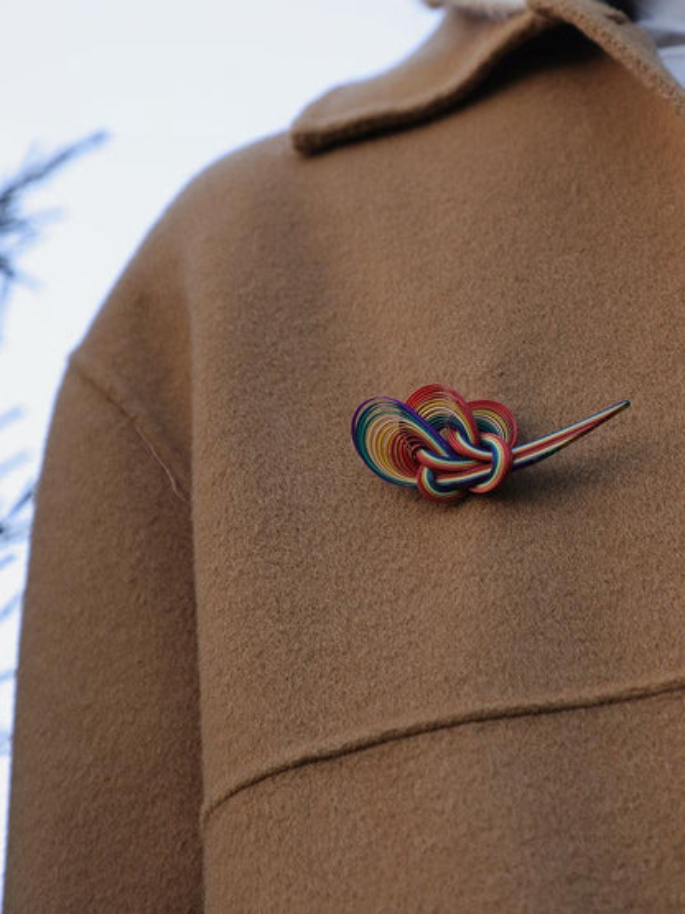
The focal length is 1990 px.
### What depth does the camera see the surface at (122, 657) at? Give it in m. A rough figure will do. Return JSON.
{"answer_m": 0.78}

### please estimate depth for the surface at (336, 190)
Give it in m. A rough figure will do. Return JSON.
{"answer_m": 0.84}

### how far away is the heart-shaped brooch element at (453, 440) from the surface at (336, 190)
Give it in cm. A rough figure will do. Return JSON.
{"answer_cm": 18}

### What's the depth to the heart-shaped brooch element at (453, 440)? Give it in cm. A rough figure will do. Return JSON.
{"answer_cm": 70}

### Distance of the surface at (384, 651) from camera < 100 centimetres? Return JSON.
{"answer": true}

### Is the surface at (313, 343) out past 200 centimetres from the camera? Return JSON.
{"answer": false}

